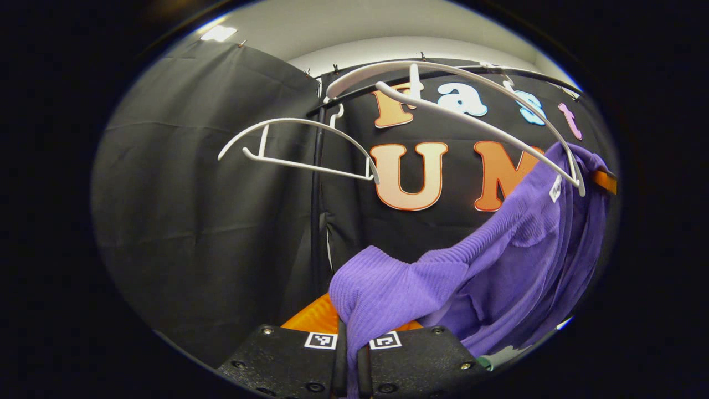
- depth of point (280,272)
a. 1.268 meters
b. 0.864 meters
c. 0.588 meters
- c.
- Give me the depth of point (458,111).
a. 0.573 meters
b. 1.077 meters
c. 2.023 meters
- a.
- How much distance separates the camera from point (324,245)?
a. 1.575 meters
b. 3.028 meters
c. 0.819 meters
d. 0.426 meters
- c.
